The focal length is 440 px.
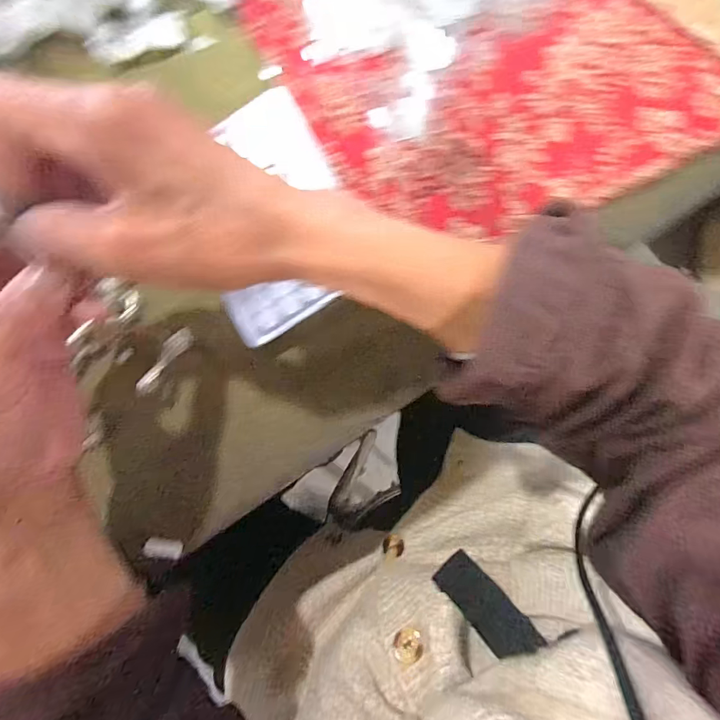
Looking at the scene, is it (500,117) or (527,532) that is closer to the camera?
(500,117)

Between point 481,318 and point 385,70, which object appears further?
point 385,70

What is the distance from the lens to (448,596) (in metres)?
0.323

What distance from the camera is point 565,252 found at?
0.177 m

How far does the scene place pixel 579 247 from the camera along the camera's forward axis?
17.7 cm

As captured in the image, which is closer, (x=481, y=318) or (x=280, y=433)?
(x=481, y=318)

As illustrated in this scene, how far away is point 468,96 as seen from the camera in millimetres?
237

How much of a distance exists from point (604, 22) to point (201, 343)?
30.5 cm

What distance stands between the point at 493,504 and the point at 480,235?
230 mm

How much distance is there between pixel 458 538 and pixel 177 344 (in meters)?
0.269

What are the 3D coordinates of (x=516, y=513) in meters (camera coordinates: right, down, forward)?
(0.127, 0.119, 0.360)

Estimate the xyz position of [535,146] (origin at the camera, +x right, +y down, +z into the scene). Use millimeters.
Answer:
(103, -125, 234)

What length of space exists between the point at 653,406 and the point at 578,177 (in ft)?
0.428

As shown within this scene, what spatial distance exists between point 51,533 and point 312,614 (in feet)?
0.822

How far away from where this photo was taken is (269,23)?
0.828 ft

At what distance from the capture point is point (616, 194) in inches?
9.01

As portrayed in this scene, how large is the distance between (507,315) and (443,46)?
17.1 centimetres

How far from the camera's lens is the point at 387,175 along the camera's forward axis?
0.814ft

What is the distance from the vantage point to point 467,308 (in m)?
0.189

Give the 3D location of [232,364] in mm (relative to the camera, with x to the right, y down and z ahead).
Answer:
(-77, 0, 280)

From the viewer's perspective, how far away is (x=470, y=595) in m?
0.327

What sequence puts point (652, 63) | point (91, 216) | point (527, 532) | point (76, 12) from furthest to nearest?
point (527, 532), point (76, 12), point (652, 63), point (91, 216)

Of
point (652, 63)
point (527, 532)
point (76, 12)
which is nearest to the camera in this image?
point (652, 63)
